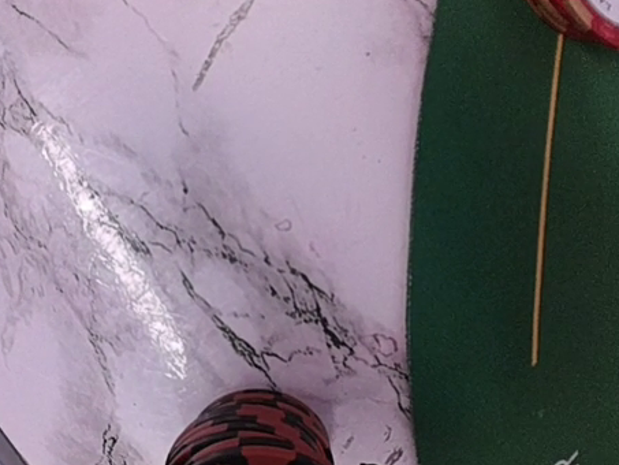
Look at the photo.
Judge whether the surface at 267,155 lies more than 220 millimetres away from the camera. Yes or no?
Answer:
No.
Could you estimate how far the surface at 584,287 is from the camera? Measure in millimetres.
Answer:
120
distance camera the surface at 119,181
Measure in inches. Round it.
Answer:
4
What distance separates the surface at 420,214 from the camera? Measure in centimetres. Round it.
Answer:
12
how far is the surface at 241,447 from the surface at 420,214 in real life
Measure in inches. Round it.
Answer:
3
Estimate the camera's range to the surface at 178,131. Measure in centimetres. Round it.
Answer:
11
